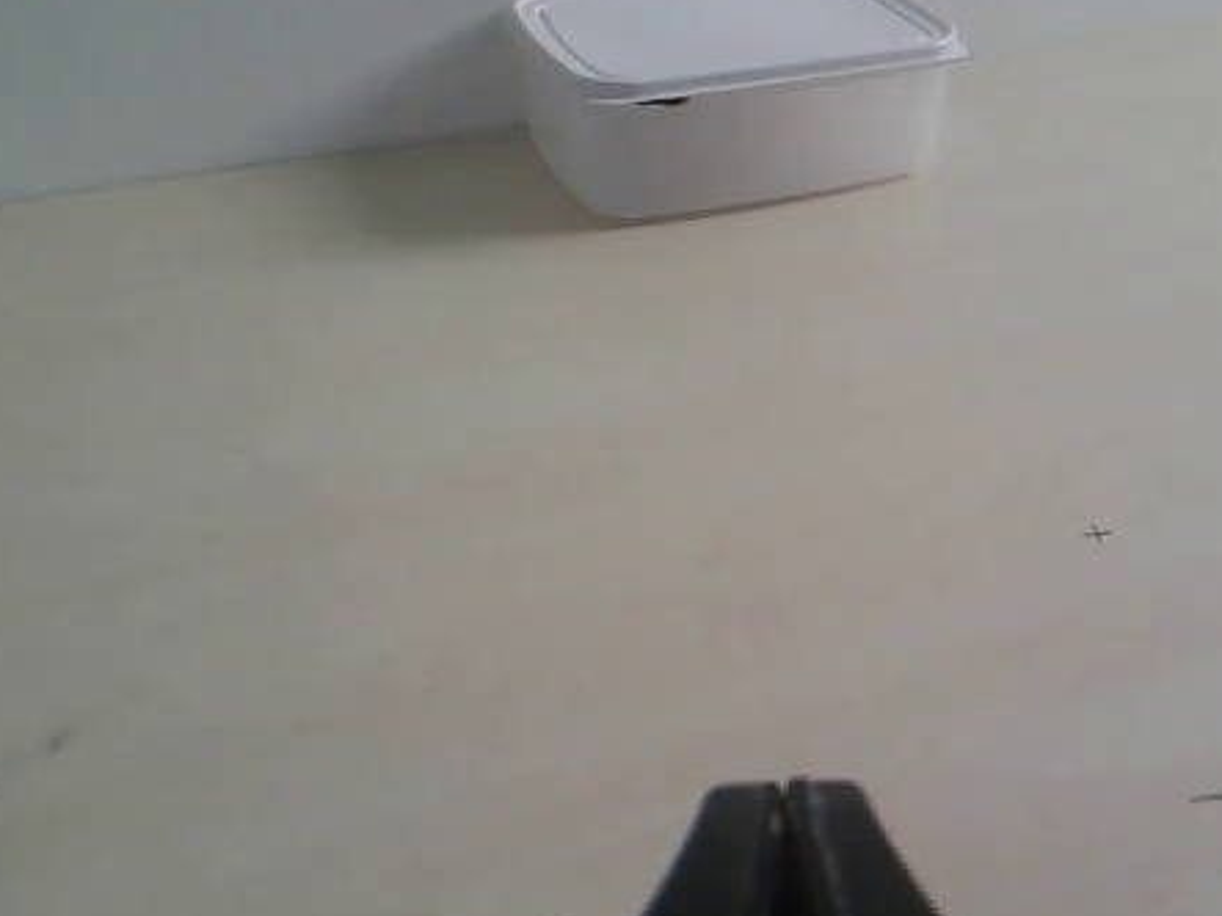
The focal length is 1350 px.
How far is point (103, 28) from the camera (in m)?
0.569
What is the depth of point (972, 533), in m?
0.427
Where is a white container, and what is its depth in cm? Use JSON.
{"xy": [735, 84], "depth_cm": 56.8}
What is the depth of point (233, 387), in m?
0.481
